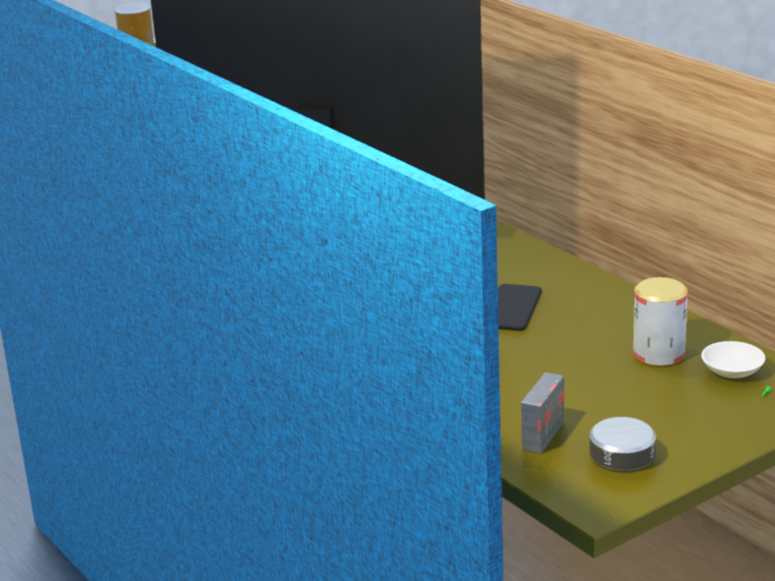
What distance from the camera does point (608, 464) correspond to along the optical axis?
2.042m

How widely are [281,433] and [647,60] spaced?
1.123 metres

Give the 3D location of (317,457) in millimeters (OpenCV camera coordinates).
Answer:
(-91, 218, 2075)

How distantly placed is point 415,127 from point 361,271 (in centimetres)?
69.8

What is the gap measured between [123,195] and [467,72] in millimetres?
552

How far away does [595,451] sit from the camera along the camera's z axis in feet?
6.734

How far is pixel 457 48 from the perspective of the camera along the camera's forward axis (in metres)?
2.417

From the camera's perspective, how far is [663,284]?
7.452 feet

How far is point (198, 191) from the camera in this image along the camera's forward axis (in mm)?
2127

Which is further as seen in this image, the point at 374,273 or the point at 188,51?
the point at 188,51

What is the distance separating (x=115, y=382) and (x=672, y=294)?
924 millimetres

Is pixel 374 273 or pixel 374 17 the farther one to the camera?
pixel 374 17

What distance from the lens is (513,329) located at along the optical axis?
2400 millimetres

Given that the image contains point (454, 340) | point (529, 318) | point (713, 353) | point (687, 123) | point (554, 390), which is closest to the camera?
point (454, 340)

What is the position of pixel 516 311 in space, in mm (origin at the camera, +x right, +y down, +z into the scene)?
(197, 31, 2441)

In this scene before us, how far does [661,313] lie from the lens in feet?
7.349

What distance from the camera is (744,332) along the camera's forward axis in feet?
9.420
